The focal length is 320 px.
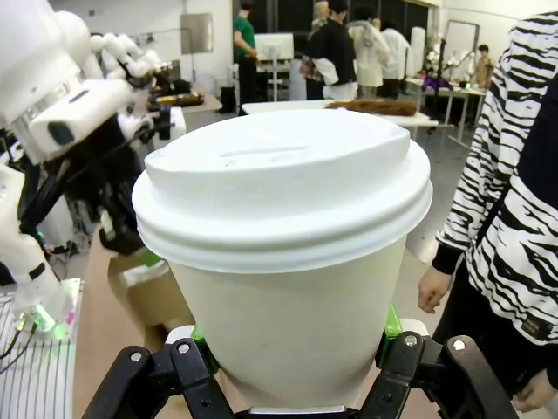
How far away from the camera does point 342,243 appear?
0.061 metres

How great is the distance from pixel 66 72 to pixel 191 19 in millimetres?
5843

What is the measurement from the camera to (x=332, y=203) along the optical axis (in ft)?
0.200

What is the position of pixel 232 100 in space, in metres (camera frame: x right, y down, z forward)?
(-0.733, -1.814, 4.729)

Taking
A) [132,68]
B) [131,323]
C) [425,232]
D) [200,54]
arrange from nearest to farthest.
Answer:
1. [131,323]
2. [132,68]
3. [425,232]
4. [200,54]

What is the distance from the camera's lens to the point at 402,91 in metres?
4.004

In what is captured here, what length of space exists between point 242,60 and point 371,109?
281.4 cm

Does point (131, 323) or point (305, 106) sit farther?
point (305, 106)

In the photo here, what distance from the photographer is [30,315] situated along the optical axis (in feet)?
2.083

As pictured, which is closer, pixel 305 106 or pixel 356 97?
pixel 305 106

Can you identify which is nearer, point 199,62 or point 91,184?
point 91,184

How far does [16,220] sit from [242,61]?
4.091 m

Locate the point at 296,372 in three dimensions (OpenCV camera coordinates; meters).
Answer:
(0.005, 0.047, 0.088)

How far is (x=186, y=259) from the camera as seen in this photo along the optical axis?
0.066 metres

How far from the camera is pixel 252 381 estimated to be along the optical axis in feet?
0.317

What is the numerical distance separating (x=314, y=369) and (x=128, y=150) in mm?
270

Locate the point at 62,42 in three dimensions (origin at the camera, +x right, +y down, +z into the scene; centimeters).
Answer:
(-19.8, -15.9, 20.9)

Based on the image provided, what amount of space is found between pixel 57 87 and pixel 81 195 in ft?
0.344

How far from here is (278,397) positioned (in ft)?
0.325

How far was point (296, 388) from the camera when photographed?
0.094 m

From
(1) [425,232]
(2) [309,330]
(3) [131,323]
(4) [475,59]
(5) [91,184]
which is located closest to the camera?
(2) [309,330]

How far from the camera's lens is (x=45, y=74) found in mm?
199

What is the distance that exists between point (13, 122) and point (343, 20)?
3.146 meters
